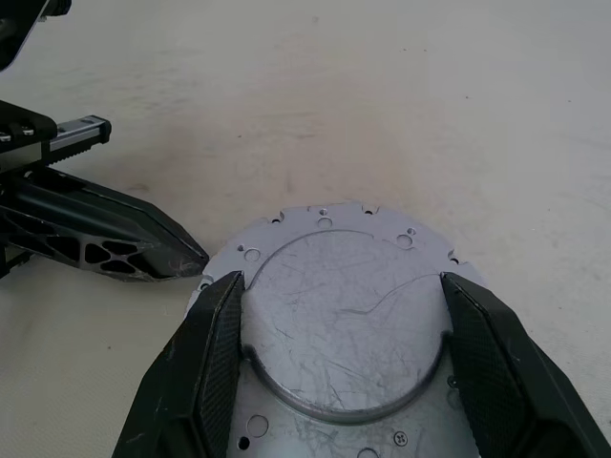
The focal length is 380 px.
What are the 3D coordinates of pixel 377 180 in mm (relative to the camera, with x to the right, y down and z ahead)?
(37, -22, 177)

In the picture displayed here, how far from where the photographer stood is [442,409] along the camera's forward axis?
8.4 centimetres

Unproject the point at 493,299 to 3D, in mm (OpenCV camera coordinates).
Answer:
(46, 17, 89)

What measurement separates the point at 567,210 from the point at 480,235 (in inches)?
1.69

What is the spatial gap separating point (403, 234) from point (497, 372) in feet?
0.170

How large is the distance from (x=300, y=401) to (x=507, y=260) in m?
0.102

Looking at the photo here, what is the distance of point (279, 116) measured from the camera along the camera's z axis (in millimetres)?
211

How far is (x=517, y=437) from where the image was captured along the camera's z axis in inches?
2.50

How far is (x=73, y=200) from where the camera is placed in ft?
0.404

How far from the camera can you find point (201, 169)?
7.26 inches

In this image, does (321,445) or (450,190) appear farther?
(450,190)

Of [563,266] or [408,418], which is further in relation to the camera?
[563,266]

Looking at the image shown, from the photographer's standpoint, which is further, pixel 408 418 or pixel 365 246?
pixel 365 246

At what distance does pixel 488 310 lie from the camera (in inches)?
3.22

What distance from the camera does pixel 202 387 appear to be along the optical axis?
0.065 m

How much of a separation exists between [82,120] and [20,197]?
0.166 ft

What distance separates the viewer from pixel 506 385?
6.7 cm

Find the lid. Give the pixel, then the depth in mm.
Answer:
(345, 315), 95 mm
